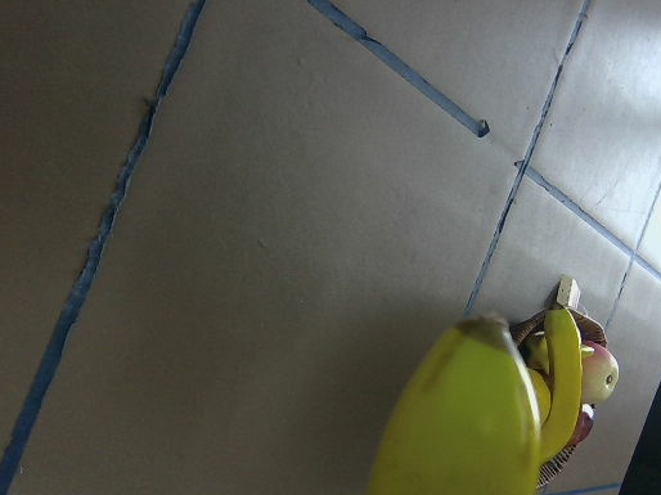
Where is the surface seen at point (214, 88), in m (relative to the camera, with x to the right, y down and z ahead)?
(-0.069, -0.095, 0.358)

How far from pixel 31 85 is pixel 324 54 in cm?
18.7

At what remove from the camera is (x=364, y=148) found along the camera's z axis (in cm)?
45.5

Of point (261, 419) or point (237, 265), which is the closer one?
point (237, 265)

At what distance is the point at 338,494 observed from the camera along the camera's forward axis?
0.552m

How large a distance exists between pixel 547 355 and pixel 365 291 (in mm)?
268

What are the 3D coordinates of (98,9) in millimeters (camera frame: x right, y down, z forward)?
(-117, -120, 304)

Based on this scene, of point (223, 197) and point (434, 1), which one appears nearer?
point (223, 197)

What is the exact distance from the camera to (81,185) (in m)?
0.323

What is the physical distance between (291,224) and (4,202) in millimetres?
182

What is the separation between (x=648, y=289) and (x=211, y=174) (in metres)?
0.879

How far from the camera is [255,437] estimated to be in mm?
461

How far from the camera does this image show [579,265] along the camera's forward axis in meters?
0.776

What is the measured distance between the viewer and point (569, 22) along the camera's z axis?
60.1 cm

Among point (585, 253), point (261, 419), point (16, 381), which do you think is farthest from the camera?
point (585, 253)

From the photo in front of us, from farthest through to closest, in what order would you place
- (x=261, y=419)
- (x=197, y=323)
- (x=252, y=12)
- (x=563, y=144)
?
(x=563, y=144)
(x=261, y=419)
(x=197, y=323)
(x=252, y=12)

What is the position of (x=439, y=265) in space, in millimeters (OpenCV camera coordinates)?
(103, 17, 562)

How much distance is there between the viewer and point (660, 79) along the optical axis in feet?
2.610

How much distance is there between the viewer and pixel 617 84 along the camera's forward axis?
28.04 inches

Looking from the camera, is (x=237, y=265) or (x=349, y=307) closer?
(x=237, y=265)

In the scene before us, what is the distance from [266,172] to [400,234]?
0.512 feet

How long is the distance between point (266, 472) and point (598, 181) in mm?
543

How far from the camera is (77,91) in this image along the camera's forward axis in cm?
30.9
